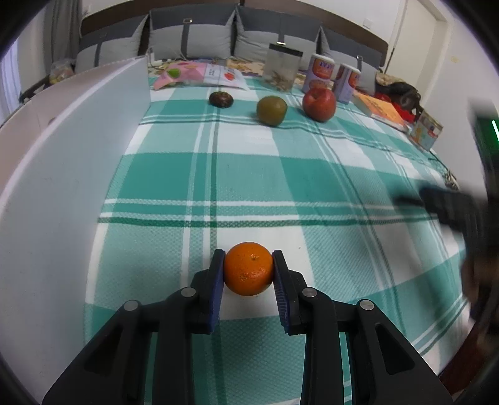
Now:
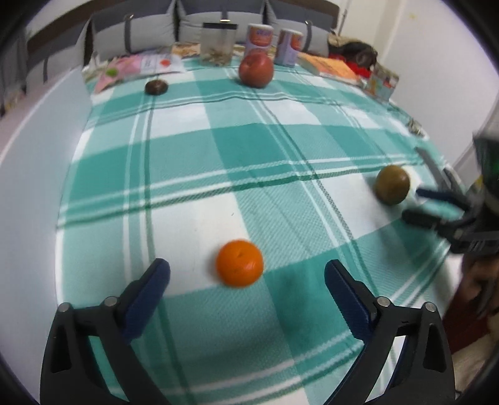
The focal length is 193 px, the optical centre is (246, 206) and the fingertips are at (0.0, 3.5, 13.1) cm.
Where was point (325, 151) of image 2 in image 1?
[378, 198]
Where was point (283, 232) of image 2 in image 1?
[342, 271]
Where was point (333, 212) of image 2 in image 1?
[381, 258]
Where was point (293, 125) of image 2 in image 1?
[352, 167]
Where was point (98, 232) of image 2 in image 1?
[152, 237]
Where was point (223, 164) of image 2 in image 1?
[292, 196]
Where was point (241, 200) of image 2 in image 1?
[308, 235]
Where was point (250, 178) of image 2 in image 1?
[316, 215]
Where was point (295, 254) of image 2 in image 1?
[348, 293]
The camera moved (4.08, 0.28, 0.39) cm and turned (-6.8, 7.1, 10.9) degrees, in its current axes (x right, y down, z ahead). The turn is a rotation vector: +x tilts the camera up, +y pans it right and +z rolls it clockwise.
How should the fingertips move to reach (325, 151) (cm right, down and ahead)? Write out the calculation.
In image 1: (378, 198)
Lens distortion: too large to triangulate
Estimated depth ~ 22.7 cm
Right of the camera ~ 10.2 cm
Down from the camera ~ -7.0 cm
Offset = (right, down, depth) - fingertips = (10.2, -7.0, 22.7) - (0.0, 3.5, 13.1) = (10.2, -10.5, 9.6) cm
Between the fingers? no
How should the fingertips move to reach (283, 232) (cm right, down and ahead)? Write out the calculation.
In image 1: (342, 271)
Lens distortion: too large to triangulate
Estimated depth ~ 15.7 cm
Right of the camera = (x - centre x) * depth / focal length = (283 - 246) * 15.7 / 193 = 3.0 cm
Down from the camera = (y - centre y) * depth / focal length = (232 - 206) * 15.7 / 193 = 2.1 cm
Offset = (right, down, depth) - fingertips = (3.0, 2.1, 15.7) - (0.0, 3.5, 13.1) = (3.0, -1.4, 2.6) cm
Between the fingers? no
